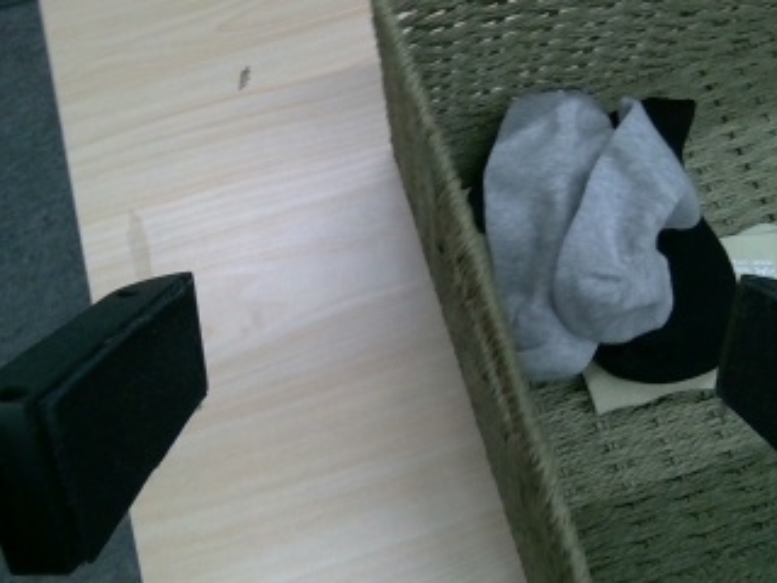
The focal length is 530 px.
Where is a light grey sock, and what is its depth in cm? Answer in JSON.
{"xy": [554, 127], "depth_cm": 24.9}
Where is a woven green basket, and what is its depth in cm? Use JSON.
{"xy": [651, 494], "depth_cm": 25.2}
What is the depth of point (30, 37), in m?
1.08
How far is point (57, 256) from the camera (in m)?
0.97
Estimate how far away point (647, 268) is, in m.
0.22
